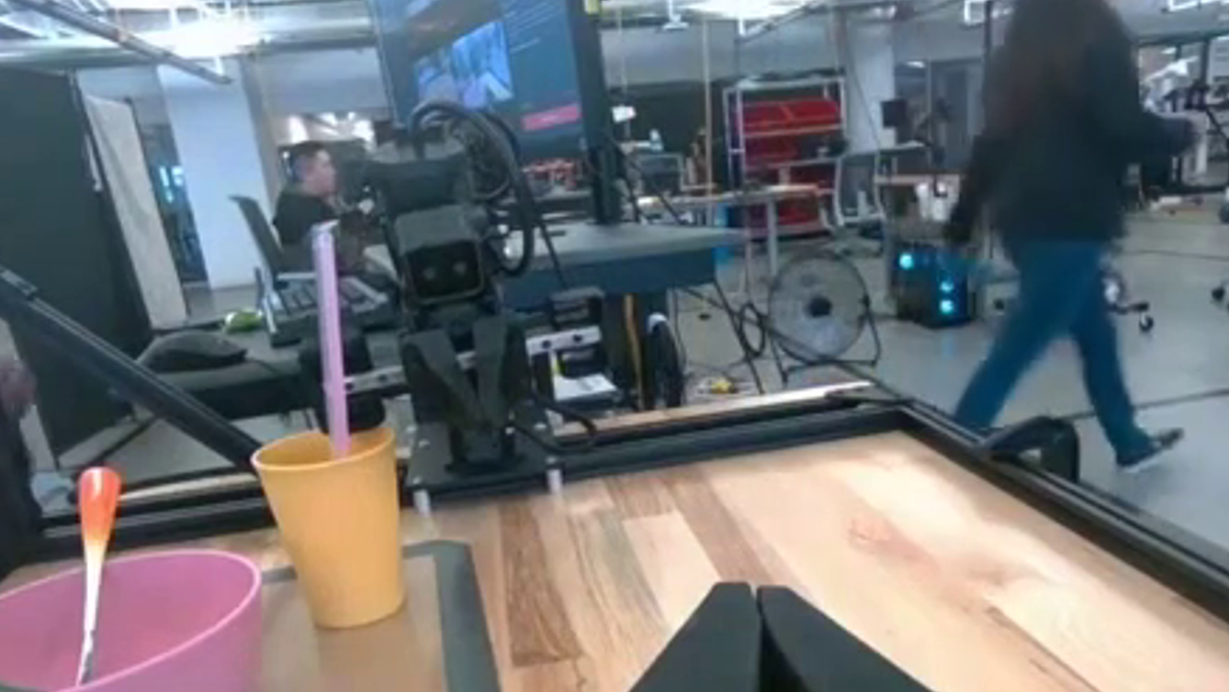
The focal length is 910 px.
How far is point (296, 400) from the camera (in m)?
1.037
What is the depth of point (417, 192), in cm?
56.7
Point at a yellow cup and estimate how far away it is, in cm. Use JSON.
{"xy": [333, 499], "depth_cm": 50.0}
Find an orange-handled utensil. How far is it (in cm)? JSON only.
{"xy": [99, 485], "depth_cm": 48.6}
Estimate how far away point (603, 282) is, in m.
1.155
